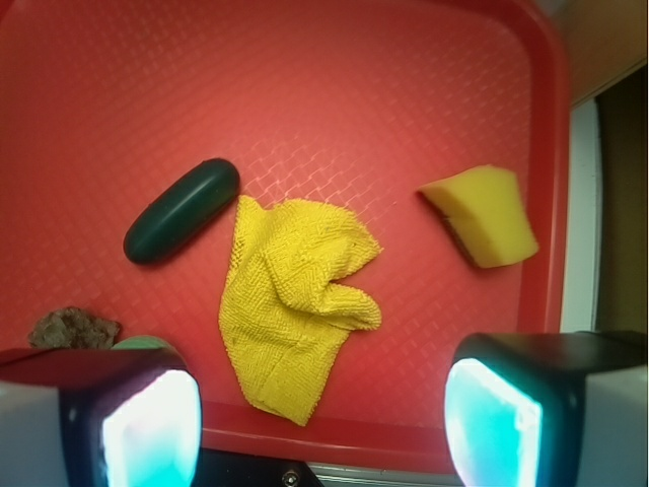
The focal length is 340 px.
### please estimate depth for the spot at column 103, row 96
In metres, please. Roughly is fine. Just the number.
0.19

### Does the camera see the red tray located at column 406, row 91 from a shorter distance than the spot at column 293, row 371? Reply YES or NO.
NO

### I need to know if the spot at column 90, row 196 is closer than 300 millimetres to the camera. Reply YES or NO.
YES

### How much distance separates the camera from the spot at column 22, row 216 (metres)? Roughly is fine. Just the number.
0.18

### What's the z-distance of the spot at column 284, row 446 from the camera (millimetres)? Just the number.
167

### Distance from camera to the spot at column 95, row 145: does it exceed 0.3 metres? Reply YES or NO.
NO

